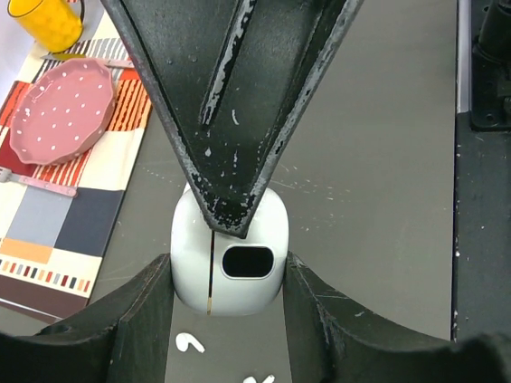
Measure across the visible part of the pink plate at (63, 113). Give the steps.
Physical size ~ 19.4 cm
Opposite edges: (19, 158), (108, 69)
Apparent size = sqrt((108 - 19)**2 + (158 - 69)**2) = 126 px
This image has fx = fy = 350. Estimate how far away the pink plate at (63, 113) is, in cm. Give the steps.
Distance = focal length * physical size / apparent size = 350 * 19.4 / 126 = 53.9 cm
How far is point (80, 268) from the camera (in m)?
0.452
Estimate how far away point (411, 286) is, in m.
0.322
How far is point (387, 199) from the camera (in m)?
0.358
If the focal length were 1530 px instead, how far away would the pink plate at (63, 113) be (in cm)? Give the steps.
Distance = focal length * physical size / apparent size = 1530 * 19.4 / 126 = 235.6 cm
